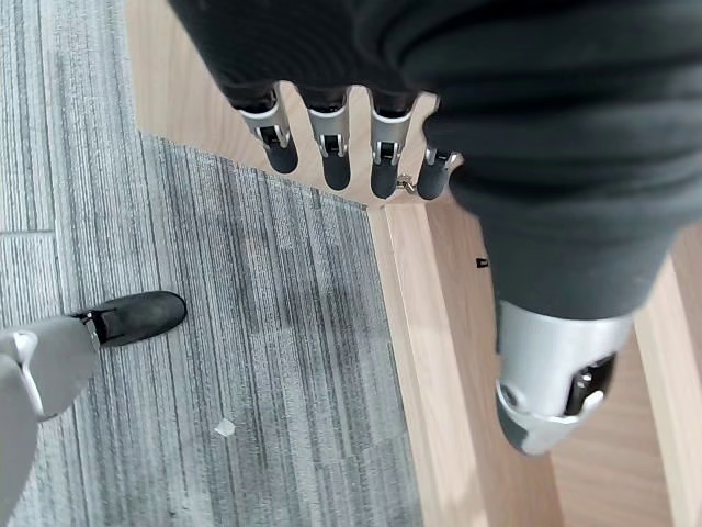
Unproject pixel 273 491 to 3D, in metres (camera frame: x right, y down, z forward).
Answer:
(-0.140, 0.342, 0.564)

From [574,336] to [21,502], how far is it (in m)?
0.638

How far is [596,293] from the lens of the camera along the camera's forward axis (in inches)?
2.40

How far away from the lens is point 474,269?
2.552 feet

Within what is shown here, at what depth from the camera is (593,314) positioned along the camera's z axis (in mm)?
63

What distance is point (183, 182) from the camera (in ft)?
1.851

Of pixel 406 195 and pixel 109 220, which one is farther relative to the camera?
pixel 406 195

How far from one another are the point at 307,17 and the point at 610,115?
5.2 centimetres

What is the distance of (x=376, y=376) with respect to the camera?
69.7 centimetres

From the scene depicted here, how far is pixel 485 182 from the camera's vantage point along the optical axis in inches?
2.46

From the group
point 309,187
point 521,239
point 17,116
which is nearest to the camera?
point 521,239

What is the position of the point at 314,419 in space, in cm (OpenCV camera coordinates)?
(-8.0, 24.7, 61.7)

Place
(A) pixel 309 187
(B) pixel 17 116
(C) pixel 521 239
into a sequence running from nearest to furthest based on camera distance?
(C) pixel 521 239, (B) pixel 17 116, (A) pixel 309 187

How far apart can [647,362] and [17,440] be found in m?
0.513

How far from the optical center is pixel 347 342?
0.673 meters

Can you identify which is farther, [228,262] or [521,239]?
[228,262]

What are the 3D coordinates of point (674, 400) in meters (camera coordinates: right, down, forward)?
(0.313, 0.117, 0.339)

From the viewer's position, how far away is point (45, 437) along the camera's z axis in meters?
0.439

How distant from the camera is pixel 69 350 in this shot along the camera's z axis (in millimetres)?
299

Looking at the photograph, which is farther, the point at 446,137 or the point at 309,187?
the point at 309,187

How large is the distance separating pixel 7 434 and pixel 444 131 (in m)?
0.265

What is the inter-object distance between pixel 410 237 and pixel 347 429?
1.305 ft

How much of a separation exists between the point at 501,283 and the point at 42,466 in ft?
2.011
